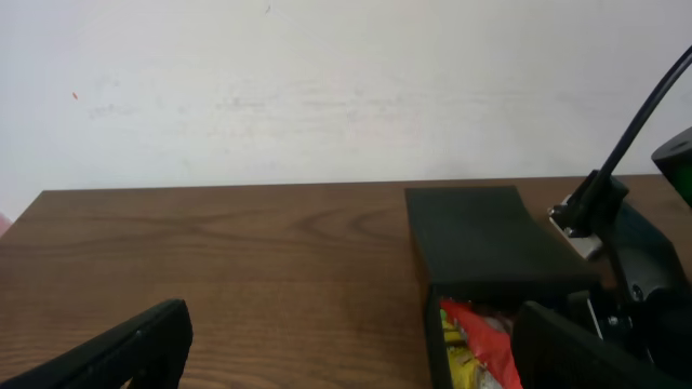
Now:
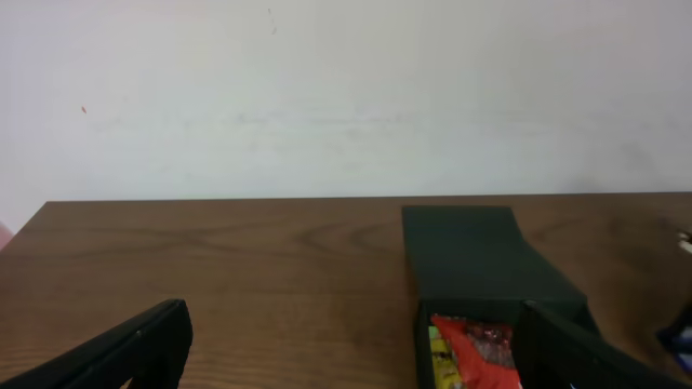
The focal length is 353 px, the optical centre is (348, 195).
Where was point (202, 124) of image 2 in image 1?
[197, 109]
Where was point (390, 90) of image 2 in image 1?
[391, 68]
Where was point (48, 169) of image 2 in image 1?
[42, 158]
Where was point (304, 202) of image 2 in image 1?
[304, 188]
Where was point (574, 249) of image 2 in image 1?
hidden
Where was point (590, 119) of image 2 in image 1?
[603, 95]
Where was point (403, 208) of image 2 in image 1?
[407, 190]
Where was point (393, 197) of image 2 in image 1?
[395, 181]
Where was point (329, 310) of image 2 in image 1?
[330, 298]
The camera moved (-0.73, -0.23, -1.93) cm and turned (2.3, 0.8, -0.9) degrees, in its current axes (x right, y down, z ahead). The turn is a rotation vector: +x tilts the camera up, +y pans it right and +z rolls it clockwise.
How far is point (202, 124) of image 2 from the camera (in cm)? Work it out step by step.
In image 1: (197, 109)
Lens distortion: small
Without the rotation = (197, 109) rotated by (-2.3, -0.8, 0.9) degrees = (194, 121)
Disparity in x = 194 − 202 = -8 px, too small to triangulate
Estimated depth ≈ 62.1 cm
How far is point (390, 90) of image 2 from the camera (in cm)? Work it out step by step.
In image 1: (391, 68)
Lens distortion: small
Without the rotation = (391, 68) rotated by (-2.3, -0.8, 0.9) degrees = (387, 85)
Disparity in y = 85 − 90 = -5 px, too small to triangulate
Estimated depth ≈ 58.1 cm
